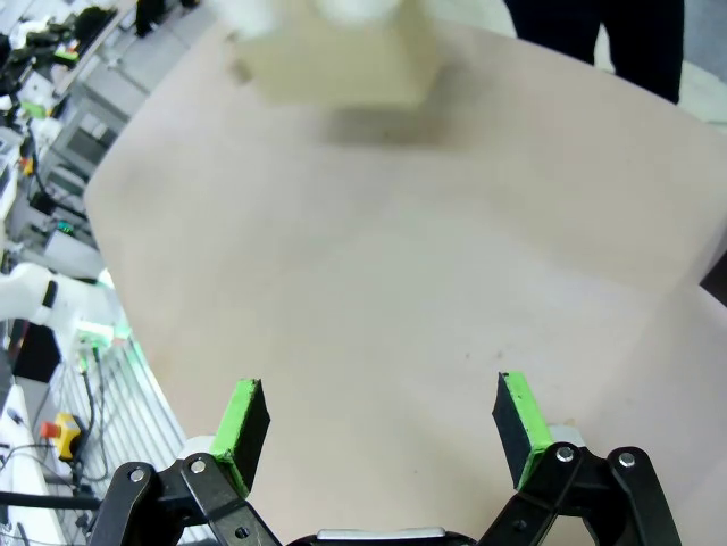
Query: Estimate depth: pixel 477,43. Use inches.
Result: 16.7 inches
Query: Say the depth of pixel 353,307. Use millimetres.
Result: 385 millimetres
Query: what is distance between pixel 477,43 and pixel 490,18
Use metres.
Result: 1.495 metres
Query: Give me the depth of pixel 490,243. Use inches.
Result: 13.6 inches
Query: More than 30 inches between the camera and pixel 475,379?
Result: no
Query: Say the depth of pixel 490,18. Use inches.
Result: 60.5 inches
